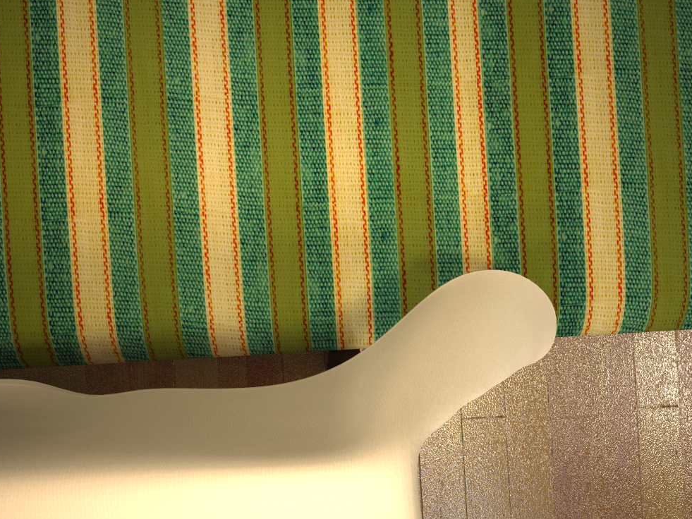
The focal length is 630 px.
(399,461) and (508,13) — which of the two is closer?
(399,461)

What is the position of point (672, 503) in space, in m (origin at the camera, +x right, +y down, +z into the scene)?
(0.66, 0.50, 1.28)

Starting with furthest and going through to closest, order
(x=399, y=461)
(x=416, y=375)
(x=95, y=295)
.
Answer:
(x=95, y=295) → (x=416, y=375) → (x=399, y=461)

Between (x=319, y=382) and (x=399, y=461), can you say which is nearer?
(x=399, y=461)

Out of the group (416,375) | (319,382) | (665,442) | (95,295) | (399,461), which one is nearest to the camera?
(399,461)

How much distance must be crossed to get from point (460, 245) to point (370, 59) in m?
0.31

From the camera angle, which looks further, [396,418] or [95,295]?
[95,295]

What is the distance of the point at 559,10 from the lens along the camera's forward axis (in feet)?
3.06

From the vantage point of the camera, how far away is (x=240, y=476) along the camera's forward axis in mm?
515

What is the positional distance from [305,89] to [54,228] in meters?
0.42

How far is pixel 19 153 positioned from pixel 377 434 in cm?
70

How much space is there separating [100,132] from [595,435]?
108 cm

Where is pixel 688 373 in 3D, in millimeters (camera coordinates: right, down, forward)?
(697, 232, 1279)

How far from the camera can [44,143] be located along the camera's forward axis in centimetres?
92

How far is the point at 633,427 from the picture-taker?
128 cm

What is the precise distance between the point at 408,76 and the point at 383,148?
0.37 ft

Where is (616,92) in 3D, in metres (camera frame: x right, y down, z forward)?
(0.40, -0.25, 0.93)

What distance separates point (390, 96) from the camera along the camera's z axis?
3.04 ft

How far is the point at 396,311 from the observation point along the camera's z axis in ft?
3.06

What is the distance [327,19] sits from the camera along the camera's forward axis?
0.93 m

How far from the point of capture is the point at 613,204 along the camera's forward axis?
0.93 metres

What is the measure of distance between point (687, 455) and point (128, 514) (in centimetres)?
118

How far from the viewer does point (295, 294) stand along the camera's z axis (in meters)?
0.93
